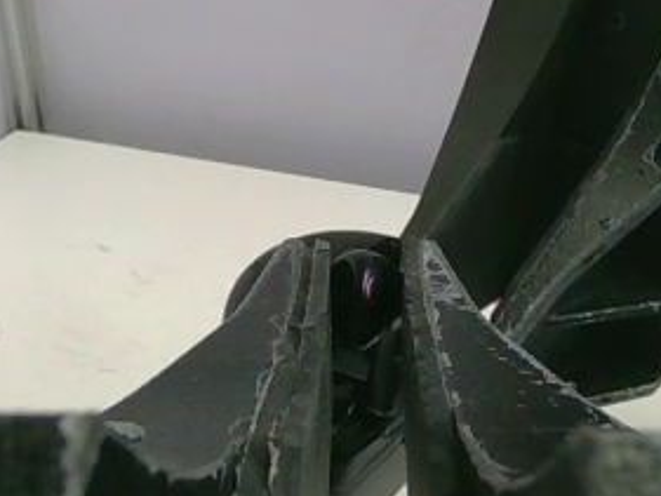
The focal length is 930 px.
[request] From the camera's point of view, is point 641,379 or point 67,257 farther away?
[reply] point 67,257
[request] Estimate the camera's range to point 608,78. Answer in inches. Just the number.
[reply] 8.7
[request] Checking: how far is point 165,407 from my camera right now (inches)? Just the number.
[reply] 3.3
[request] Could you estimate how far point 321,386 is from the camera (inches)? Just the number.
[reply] 4.4
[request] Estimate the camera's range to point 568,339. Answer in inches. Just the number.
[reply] 8.2
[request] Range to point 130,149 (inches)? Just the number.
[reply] 35.0
